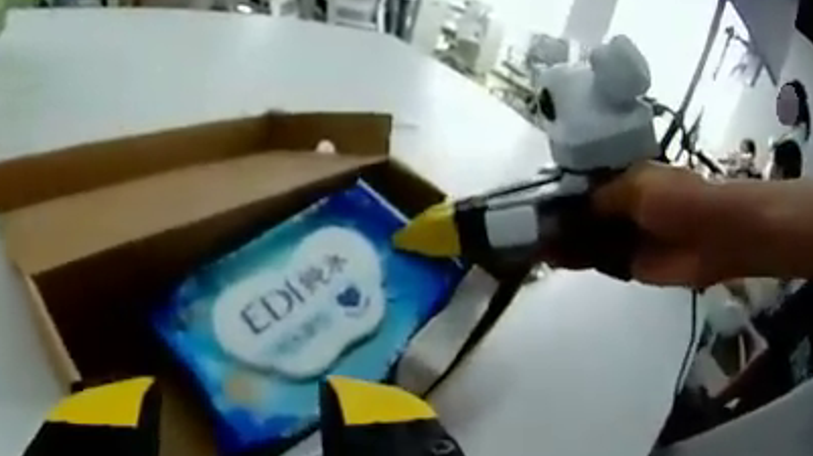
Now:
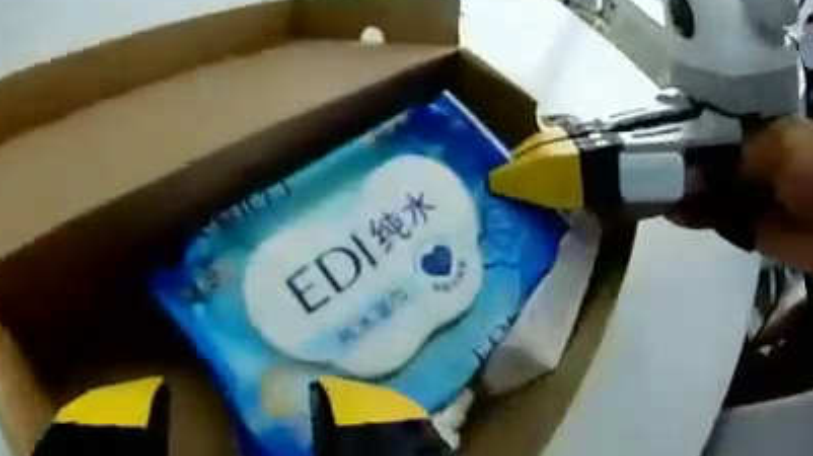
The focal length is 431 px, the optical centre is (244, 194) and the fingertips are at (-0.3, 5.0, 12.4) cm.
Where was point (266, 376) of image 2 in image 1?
[227, 376]
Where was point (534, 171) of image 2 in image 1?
[420, 230]
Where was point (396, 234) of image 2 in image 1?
[318, 280]
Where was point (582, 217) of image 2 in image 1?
[471, 265]
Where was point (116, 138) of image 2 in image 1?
[138, 207]
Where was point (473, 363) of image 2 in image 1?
[384, 369]
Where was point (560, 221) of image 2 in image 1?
[456, 269]
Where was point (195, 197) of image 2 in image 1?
[181, 256]
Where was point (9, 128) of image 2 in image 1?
[43, 193]
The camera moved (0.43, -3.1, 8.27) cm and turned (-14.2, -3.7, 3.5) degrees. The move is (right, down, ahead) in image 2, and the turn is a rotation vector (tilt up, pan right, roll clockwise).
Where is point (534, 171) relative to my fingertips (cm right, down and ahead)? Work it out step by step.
Same point in image 1: (420, 230)
Lens distortion: too large to triangulate
Estimated depth ≈ 15.8 cm
Right of the camera ≈ 12.8 cm
Down from the camera ≈ -1.0 cm
Offset = (right, down, depth) - fingertips = (12.8, -1.0, 15.8) - (-0.3, 5.0, 12.4) = (13.1, -6.0, 3.4) cm
Between the fingers? no
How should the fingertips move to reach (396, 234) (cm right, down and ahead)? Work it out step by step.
Same point in image 1: (318, 280)
Lens distortion: small
With the camera's turn undone = (318, 280) rotated by (14.2, 3.7, -3.5) degrees = (347, 167)
Parallax in y = 167 - 234 = -67 px
Pixels from centre = 167 - 194 = -27 px
Depth = (focal length * move down - pixels from centre * move ahead) / parallax = (431 * (-3.1) - (-27) * 8.27) / (-67) = (-1336.1 - (-223.29)) / (-67) = -1112.81 / (-67) = 16.6 cm
Right of the camera ≈ 6.2 cm
Down from the camera ≈ 1.6 cm
Offset = (right, down, depth) - fingertips = (6.2, 1.6, 16.6) - (-0.3, 5.0, 12.4) = (6.5, -3.4, 4.2) cm
Between the fingers? no
